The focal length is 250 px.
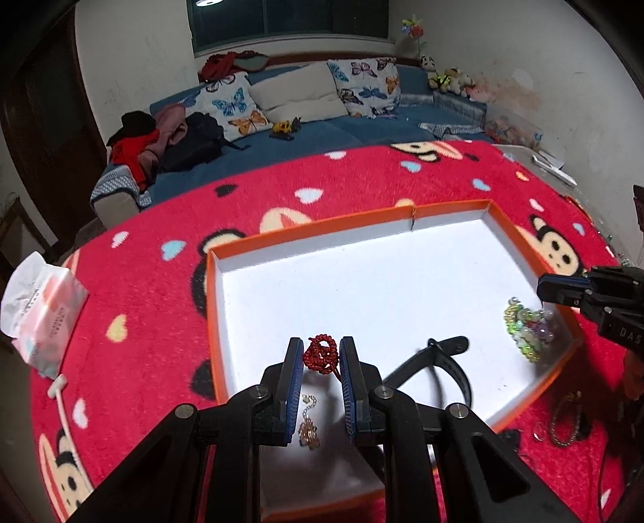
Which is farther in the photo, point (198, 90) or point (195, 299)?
point (198, 90)

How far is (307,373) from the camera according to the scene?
0.156m

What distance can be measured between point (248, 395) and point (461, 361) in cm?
15.5

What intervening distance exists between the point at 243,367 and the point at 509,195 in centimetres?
41.5

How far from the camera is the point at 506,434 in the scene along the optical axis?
12.0cm

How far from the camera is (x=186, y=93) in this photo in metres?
1.034

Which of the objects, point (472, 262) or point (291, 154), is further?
point (291, 154)

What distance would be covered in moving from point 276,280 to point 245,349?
0.061m

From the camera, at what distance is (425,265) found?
208 millimetres

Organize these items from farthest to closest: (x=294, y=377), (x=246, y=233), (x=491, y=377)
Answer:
(x=246, y=233) → (x=491, y=377) → (x=294, y=377)

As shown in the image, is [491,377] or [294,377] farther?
[491,377]

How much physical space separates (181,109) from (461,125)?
6.008 ft

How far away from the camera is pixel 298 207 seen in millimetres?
261

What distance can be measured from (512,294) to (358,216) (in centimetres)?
17.0

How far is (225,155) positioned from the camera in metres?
1.062

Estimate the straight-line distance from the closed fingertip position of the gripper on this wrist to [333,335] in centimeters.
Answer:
4.2

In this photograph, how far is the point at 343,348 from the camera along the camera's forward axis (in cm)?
10.8

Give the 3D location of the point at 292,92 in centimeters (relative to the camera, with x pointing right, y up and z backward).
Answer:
(-19.2, 120.1, -124.2)

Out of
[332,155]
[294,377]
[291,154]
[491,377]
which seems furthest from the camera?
[291,154]

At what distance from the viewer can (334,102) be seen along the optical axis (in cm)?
136.4

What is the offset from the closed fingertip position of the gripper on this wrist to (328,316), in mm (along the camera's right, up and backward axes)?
(5, 8, -50)

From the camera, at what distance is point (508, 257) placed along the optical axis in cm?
21.7

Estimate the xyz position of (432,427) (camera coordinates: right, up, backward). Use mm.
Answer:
(35, -46, -63)

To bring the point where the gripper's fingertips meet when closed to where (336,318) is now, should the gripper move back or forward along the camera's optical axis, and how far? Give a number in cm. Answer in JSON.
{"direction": "forward", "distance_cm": 4.9}

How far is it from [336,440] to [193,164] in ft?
4.140

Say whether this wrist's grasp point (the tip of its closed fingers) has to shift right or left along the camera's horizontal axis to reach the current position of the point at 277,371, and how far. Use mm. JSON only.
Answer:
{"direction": "left", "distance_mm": 18}

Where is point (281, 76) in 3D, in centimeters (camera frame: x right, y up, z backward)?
(-26.1, 128.3, -115.4)
